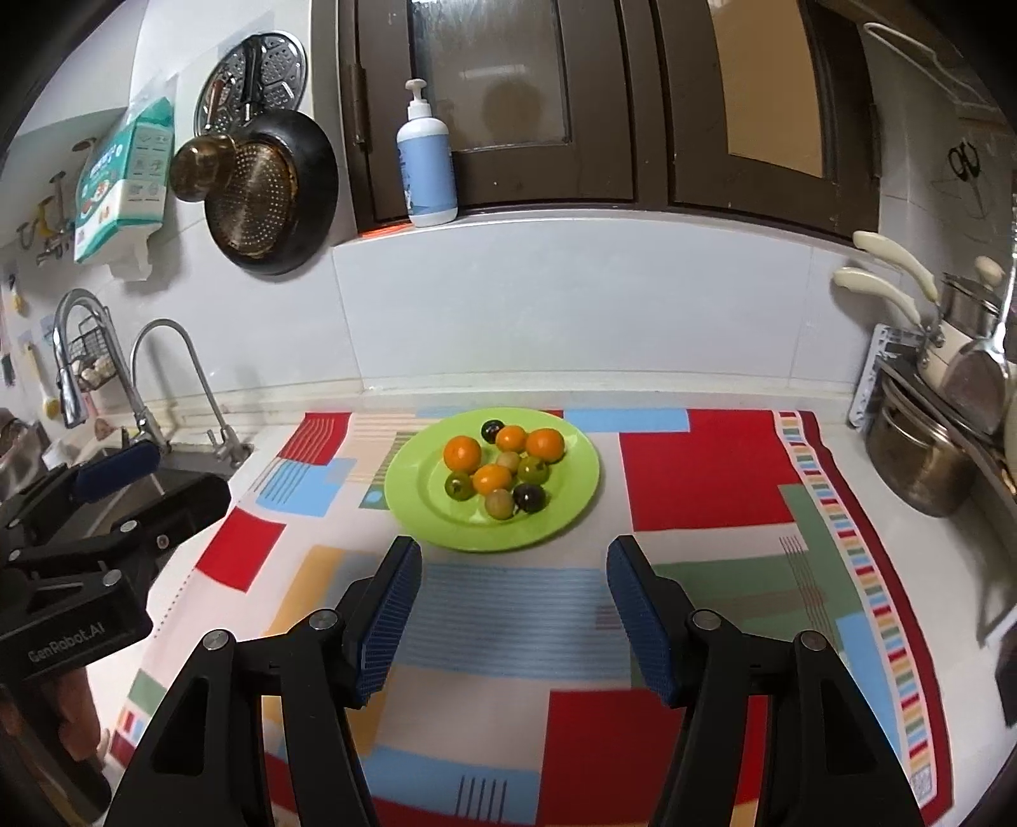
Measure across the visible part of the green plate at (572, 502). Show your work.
Physical size ≈ 21.9 cm
Edge pixels: (384, 479), (600, 479)
Size in pixels = 600 − 384 = 216 px
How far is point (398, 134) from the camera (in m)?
0.329
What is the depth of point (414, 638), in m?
0.264
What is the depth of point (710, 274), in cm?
37.7
